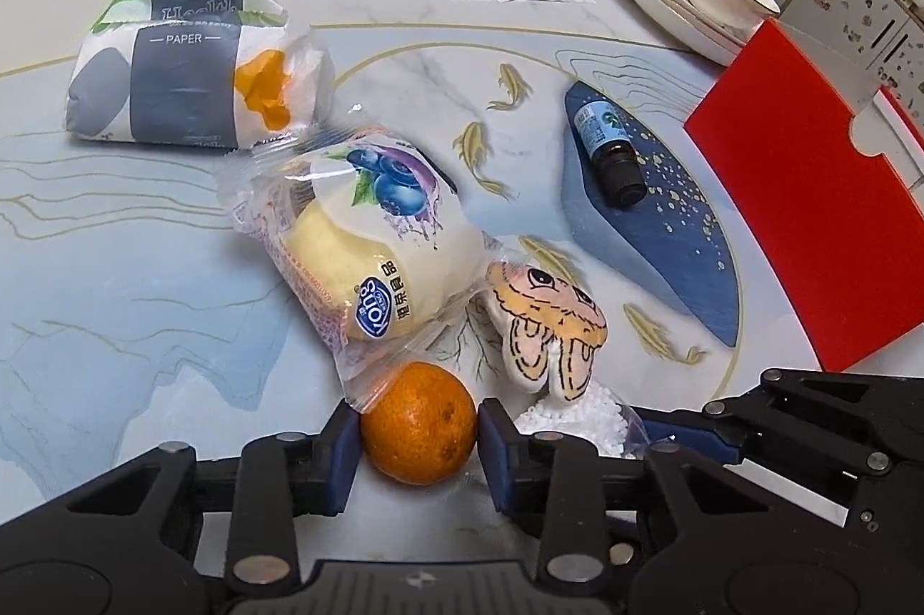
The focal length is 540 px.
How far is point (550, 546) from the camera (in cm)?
6.6
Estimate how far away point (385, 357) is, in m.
0.156
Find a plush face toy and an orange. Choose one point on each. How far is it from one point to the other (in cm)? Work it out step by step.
Plush face toy: at (550, 330), depth ≈ 17.4 cm
Orange: at (418, 423), depth ≈ 13.8 cm
Difference across the image ≈ 4.9 cm
Depth difference = 17.4 - 13.8 = 3.6 cm
Straight-line distance = √(difference across the image² + depth difference²) = √(4.9² + 3.6²) = 6.1 cm
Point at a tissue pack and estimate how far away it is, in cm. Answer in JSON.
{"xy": [183, 80], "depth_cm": 18.4}
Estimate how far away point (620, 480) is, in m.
0.093
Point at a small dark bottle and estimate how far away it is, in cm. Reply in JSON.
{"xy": [611, 152], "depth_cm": 25.9}
